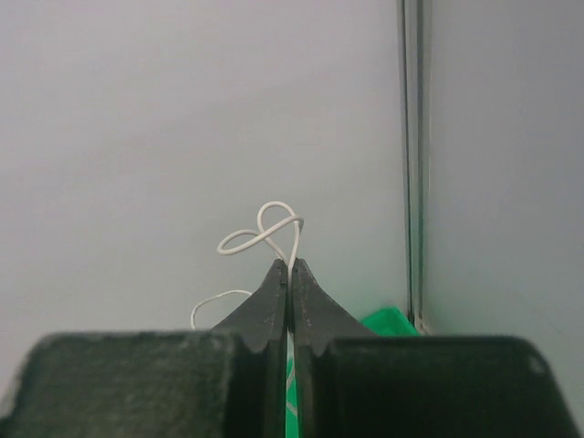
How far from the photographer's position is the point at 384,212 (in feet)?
2.091

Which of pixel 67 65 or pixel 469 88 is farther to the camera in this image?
pixel 469 88

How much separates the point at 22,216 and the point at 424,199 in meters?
0.607

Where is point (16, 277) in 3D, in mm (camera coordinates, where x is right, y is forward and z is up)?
(-405, 516, -79)

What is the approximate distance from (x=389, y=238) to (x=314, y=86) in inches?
12.89

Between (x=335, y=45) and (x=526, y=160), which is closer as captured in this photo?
(x=526, y=160)

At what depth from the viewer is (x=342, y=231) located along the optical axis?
0.635 meters

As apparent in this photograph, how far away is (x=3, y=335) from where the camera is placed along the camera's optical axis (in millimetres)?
563

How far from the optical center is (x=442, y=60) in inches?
17.92

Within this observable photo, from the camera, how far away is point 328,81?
19.06 inches

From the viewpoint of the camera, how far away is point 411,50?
475mm

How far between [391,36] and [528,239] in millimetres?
312

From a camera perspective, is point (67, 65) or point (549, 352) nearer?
point (67, 65)

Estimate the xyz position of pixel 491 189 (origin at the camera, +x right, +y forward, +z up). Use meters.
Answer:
(0.251, 0.447, 0.044)

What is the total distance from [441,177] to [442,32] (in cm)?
20.3

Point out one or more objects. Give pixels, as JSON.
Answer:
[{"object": "white cable", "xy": [264, 232]}]

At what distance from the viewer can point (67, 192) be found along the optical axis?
0.470m

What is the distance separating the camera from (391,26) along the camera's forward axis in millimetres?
468
